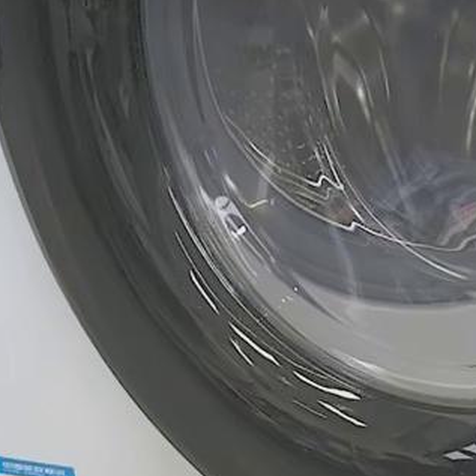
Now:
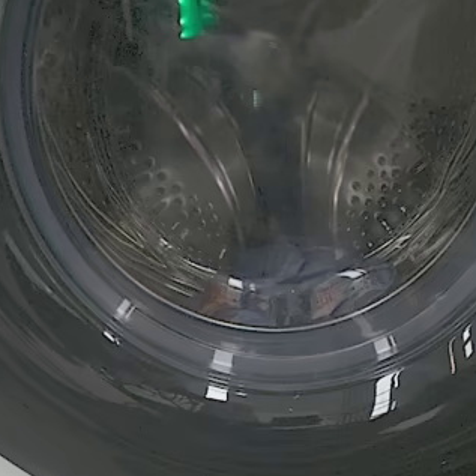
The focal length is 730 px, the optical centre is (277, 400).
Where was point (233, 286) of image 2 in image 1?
[357, 201]
